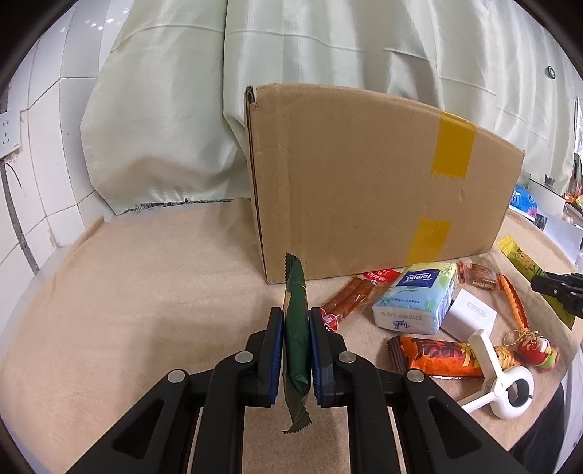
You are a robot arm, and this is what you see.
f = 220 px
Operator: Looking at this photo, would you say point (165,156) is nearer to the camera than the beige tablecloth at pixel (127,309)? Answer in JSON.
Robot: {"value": false}
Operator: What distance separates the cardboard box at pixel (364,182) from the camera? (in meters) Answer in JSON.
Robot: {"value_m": 0.173}
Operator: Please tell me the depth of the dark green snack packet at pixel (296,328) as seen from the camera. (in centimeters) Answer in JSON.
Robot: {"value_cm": 10.2}
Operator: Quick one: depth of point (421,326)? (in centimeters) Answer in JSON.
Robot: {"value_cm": 14.8}
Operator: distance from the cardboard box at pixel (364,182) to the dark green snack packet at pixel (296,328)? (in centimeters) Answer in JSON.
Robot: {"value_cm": 13.1}
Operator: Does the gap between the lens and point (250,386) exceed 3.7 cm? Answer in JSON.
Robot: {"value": true}
